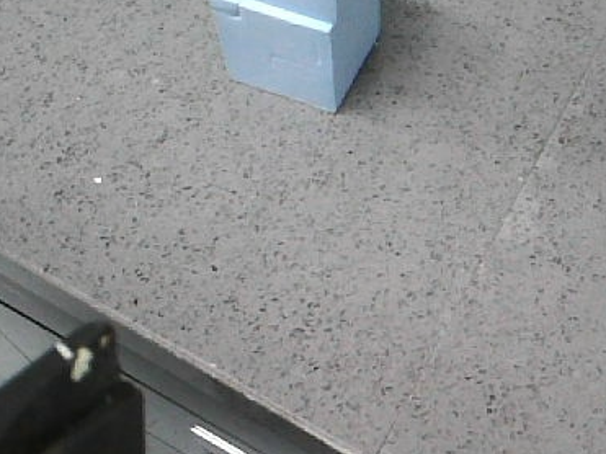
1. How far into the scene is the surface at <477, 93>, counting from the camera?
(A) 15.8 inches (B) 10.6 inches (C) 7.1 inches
A
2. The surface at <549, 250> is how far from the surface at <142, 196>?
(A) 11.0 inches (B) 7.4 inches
B
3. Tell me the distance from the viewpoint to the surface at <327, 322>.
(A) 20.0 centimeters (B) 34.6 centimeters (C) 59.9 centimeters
B
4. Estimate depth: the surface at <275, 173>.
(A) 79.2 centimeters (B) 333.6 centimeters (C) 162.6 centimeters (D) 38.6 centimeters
D
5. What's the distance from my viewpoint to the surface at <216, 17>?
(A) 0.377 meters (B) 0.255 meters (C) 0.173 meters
A
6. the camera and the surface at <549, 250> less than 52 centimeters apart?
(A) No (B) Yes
B
